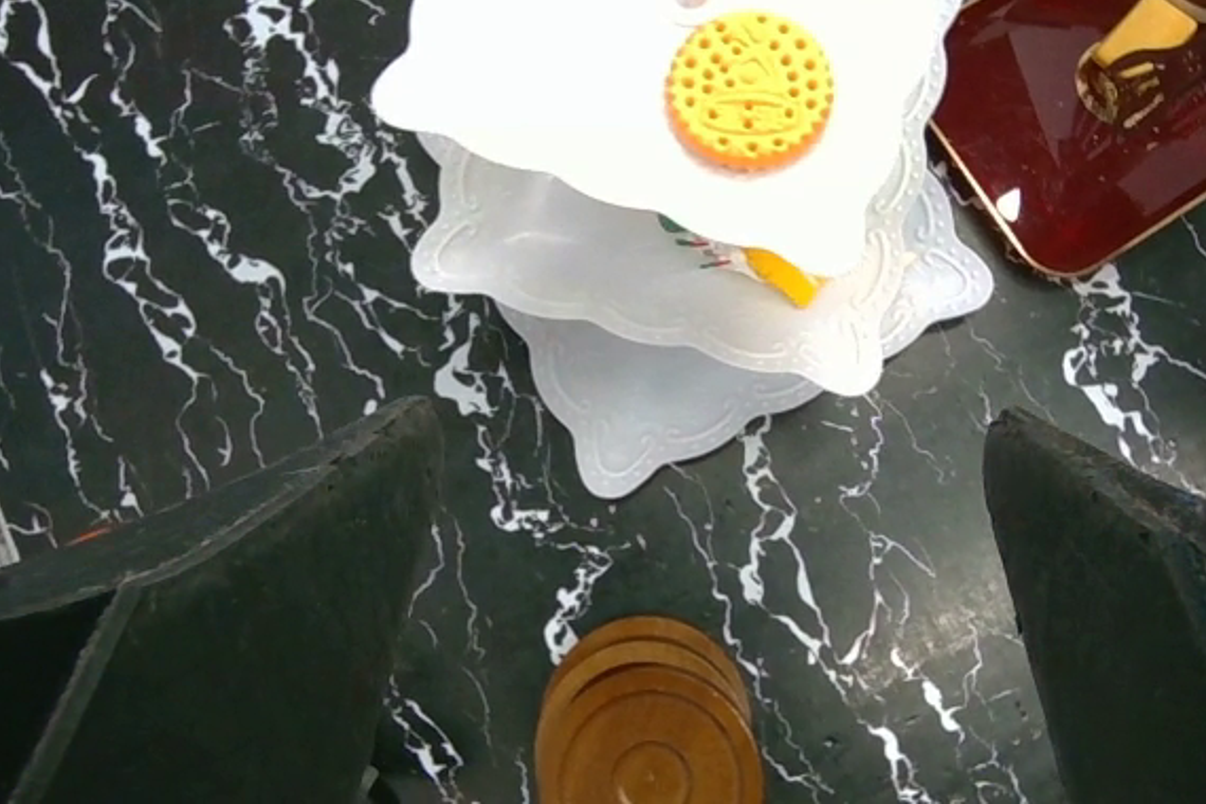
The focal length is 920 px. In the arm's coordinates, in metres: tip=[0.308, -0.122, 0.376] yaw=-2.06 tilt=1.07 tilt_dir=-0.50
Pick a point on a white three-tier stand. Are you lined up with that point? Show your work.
White three-tier stand: at (669, 371)
Where the gripper would land, going straight down: (705, 461)
Error right in the image: about -0.019 m
Error up in the image: about 0.048 m
Image right, in the arm's axes = (cos(yaw), sin(yaw)) = (cos(-2.06), sin(-2.06)) = (-0.470, -0.883)
Image up, in the arm's axes = (-sin(yaw), cos(yaw)) = (0.883, -0.470)
Move = error right * image right + error up * image up = -0.019 * (-0.470, -0.883) + 0.048 * (0.883, -0.470) = (0.051, -0.006) m
Target = tip + move = (0.308, -0.122) + (0.051, -0.006) = (0.359, -0.128) m
Distance to move = sqrt(0.051^2 + (-0.006)^2) = 0.051 m
Lined up (within 0.02 m)? 0.051 >= 0.02, so no
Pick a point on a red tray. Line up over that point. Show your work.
Red tray: at (1086, 185)
Where the gripper would land, going straight down: (705, 461)
Error right in the image: about 0.220 m
Error up in the image: about 0.155 m
Image right, in the arm's axes = (cos(yaw), sin(yaw)) = (cos(-2.06), sin(-2.06)) = (-0.470, -0.883)
Image up, in the arm's axes = (-sin(yaw), cos(yaw)) = (0.883, -0.470)
Move = error right * image right + error up * image up = 0.220 * (-0.470, -0.883) + 0.155 * (0.883, -0.470) = (0.033, -0.267) m
Target = tip + move = (0.308, -0.122) + (0.033, -0.267) = (0.341, -0.389) m
Distance to move = sqrt(0.033^2 + (-0.267)^2) = 0.269 m
Already lined up (within 0.02 m)? 0.269 >= 0.02, so no
